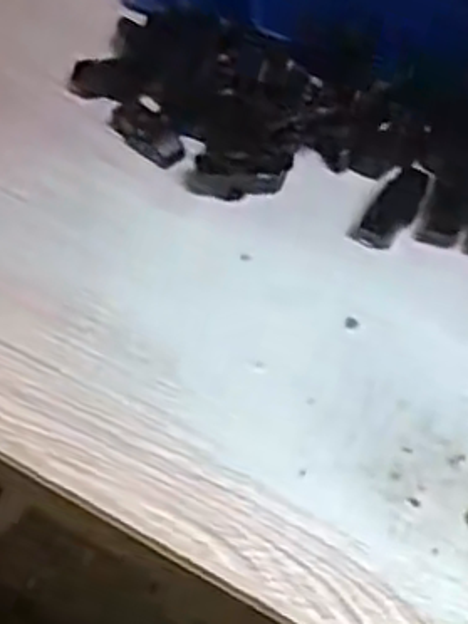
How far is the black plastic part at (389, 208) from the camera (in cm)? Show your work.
Opposite edges: (422, 171), (366, 246)
Actual size ≈ 4.8 cm
Size in pixels = √((422 - 366)² + (246 - 171)²) = 94 px
Focal length ≈ 960 px
Depth = focal length × actual size / size in pixels = 960 × 4.8 / 94 = 49.0 cm
